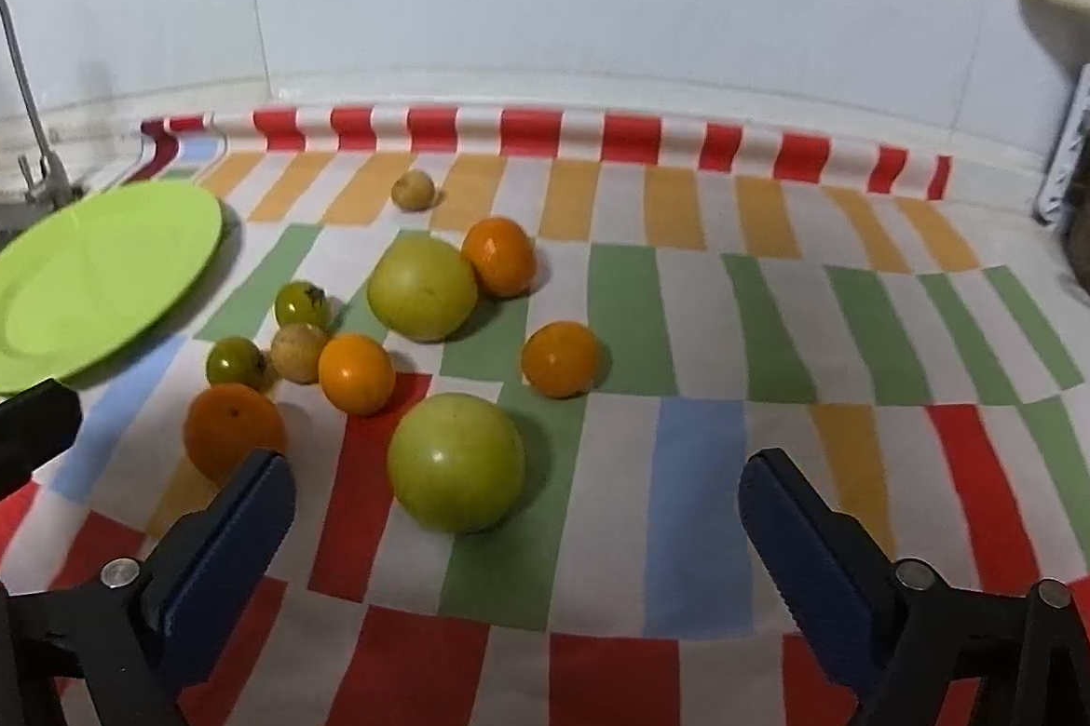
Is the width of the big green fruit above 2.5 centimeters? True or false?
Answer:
true
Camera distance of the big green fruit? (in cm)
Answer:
approx. 17.7 centimeters
